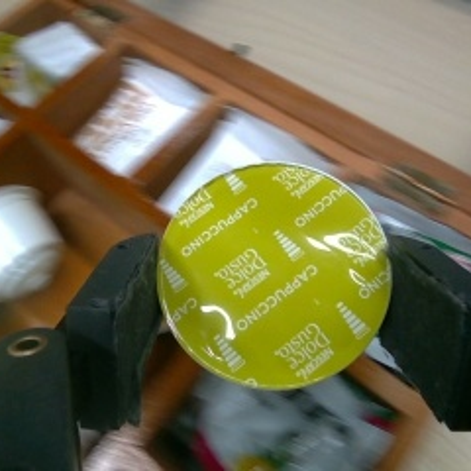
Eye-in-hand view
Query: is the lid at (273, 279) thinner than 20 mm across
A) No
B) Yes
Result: A
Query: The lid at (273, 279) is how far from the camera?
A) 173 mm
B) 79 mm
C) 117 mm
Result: B
